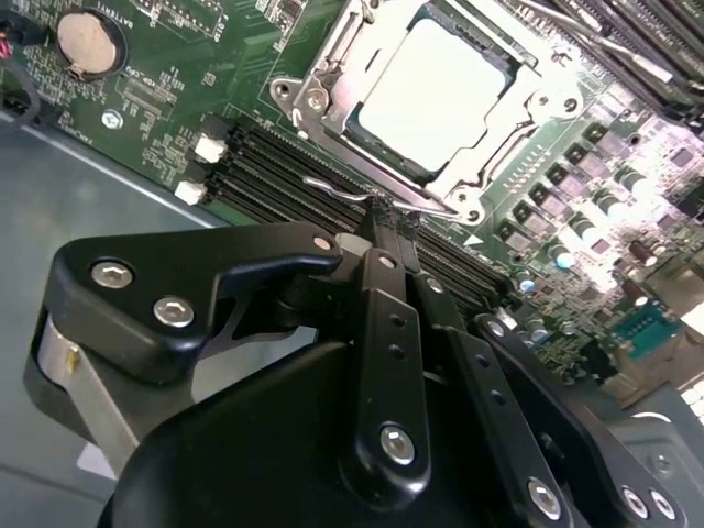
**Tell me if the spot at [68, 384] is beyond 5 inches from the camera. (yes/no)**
no

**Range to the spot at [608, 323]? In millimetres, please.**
about 219 millimetres

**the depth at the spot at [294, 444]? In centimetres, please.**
about 6.4 centimetres

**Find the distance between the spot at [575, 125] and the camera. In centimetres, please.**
about 16.8 centimetres

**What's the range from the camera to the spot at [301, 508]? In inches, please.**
about 2.2 inches

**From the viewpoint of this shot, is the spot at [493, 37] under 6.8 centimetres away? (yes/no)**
no

